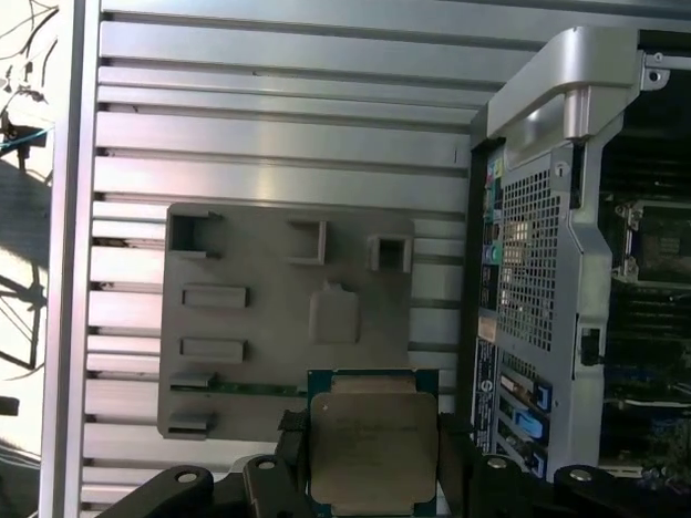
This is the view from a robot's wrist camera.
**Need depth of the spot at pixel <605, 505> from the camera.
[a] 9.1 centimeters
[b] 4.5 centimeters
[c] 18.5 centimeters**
[a]

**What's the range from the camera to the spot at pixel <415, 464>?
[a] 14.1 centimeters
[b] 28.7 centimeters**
[a]

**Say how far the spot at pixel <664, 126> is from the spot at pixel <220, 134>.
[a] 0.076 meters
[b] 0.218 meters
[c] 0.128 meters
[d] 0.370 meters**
[d]

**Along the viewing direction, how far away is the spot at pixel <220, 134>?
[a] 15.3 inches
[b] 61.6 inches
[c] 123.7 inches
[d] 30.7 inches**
[a]

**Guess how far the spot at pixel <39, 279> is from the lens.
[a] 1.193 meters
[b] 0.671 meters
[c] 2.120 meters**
[a]

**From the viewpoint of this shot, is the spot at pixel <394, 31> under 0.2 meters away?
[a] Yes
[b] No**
[b]

